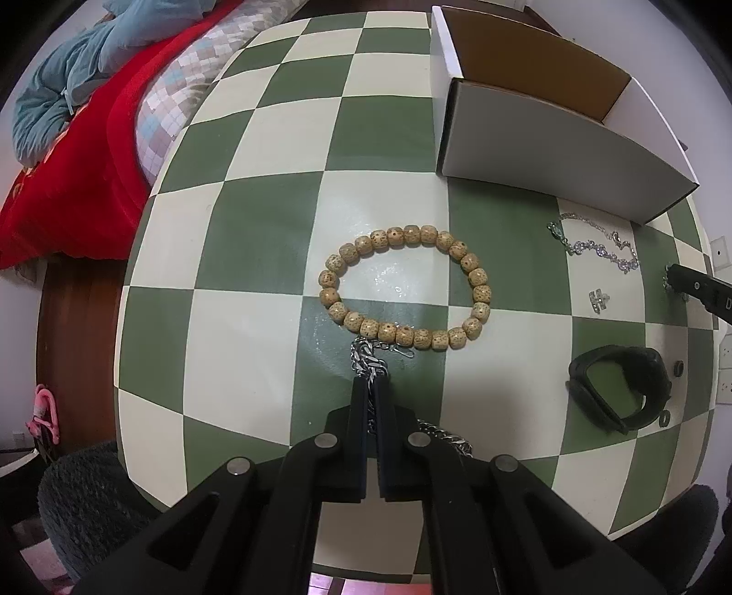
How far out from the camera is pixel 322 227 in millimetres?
162

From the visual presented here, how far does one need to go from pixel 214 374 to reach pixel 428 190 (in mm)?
175

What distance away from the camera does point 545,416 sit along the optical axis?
13.0 cm

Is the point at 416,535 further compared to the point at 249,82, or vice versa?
the point at 249,82

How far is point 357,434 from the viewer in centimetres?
8.6

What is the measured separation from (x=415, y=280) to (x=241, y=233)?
0.379ft

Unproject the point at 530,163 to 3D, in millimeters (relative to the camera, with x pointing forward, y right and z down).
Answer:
(133, 99, -90)

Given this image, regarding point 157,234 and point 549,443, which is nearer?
point 549,443

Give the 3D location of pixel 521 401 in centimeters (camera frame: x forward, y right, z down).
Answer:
(13.4, 8.5, 5.0)

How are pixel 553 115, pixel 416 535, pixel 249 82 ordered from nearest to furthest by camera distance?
pixel 553 115
pixel 416 535
pixel 249 82

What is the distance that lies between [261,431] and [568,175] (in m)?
0.248

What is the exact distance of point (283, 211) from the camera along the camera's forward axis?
0.547ft

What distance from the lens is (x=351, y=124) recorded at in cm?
17.7

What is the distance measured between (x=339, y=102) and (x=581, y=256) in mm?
217

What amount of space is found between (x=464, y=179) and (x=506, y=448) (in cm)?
16.5

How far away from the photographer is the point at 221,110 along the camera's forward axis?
0.199m

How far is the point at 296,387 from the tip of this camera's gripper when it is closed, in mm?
43

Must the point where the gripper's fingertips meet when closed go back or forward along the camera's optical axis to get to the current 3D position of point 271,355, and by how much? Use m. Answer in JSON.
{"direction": "forward", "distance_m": 0.020}

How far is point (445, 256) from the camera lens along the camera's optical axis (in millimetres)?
151

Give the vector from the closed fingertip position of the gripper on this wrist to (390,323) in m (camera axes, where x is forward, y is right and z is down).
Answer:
(0.013, 0.011, -0.028)

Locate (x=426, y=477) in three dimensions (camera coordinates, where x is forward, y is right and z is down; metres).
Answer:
(0.067, 0.016, 0.046)

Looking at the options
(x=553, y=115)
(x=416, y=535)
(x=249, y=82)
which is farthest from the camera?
(x=249, y=82)

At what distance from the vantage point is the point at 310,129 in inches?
7.06

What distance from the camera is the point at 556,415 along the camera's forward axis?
5.10 inches

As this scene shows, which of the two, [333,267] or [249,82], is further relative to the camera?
[249,82]

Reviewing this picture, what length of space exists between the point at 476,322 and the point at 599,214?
14.1cm

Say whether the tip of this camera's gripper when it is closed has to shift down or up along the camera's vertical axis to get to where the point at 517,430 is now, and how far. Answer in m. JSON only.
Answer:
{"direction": "down", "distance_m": 0.032}
